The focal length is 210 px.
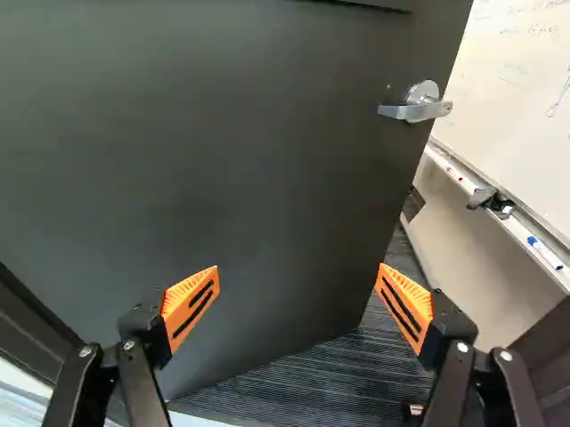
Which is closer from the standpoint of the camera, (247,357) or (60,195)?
(60,195)

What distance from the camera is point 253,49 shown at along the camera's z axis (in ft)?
1.024

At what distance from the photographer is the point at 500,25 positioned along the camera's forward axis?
0.792 m

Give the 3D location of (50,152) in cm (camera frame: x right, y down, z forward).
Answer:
(-34.7, -10.2, 29.2)

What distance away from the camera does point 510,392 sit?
0.082 m

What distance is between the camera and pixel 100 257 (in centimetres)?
40.5

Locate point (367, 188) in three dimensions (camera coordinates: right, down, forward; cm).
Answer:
(19.2, -9.3, 55.1)

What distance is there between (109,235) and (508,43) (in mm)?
1385

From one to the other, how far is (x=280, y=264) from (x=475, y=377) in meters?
0.518

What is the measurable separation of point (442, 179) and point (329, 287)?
142.1 cm

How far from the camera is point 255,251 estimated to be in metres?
0.537

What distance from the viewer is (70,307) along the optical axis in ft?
1.447

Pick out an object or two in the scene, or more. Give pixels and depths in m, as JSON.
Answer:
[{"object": "door", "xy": [240, 177], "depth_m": 0.417}, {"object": "whiteboard", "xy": [526, 90], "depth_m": 0.668}]

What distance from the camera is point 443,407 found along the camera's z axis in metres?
0.079

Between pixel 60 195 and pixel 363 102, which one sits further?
pixel 363 102

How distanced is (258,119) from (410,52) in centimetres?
31.5

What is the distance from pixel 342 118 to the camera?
0.422 m

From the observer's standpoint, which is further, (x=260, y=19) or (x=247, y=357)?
(x=247, y=357)
